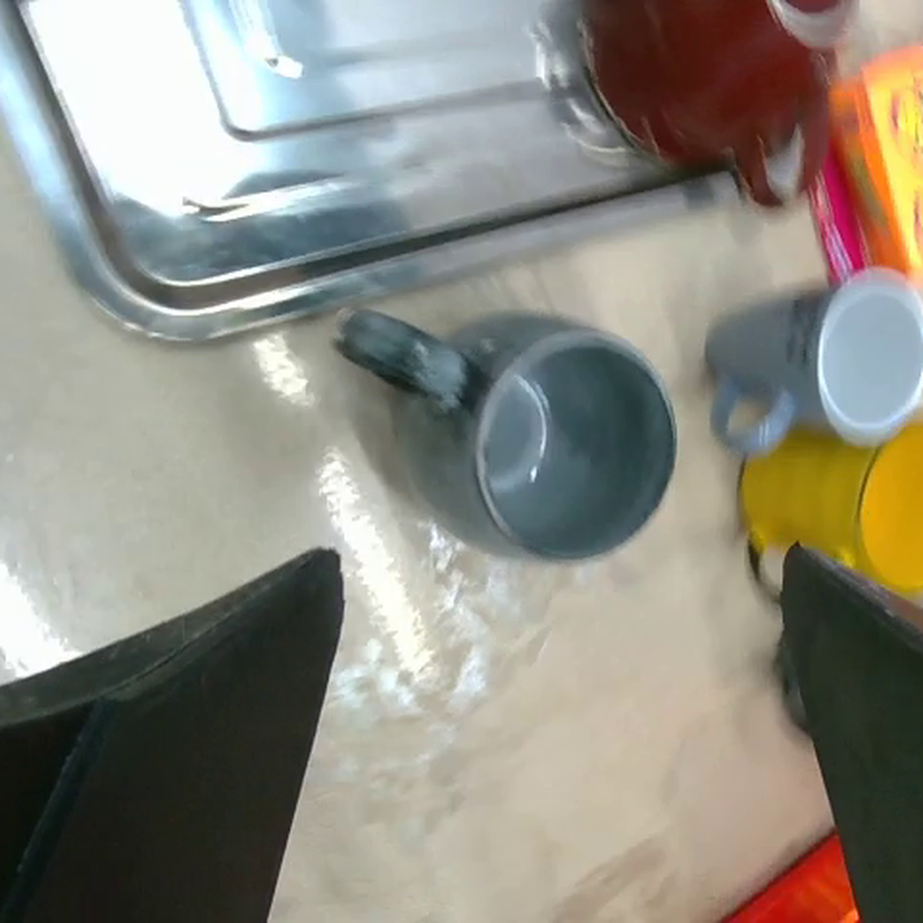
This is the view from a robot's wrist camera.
Prompt: If x increases rightward in the image, is the image x of the dark grey mug located at (537,424) minus the image x of the red mug located at (708,81) negative or positive? Answer in JSON.
Response: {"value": "negative"}

Prompt: If the red mug located at (708,81) were pushed a little toward the left edge of the frame, would it get farther from the centre? Answer in JSON.
Response: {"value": "no"}

Prompt: To bring the curved handle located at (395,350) within the gripper's grasp, should the gripper travel toward the camera image's right side? Answer in JSON.
Response: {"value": "no"}

Prompt: If your gaze crosses the photo side to side and lands on the dark grey mug located at (537,424) later than the curved handle, which edge is it heading toward, right or left? Answer in JSON.
Response: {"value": "right"}

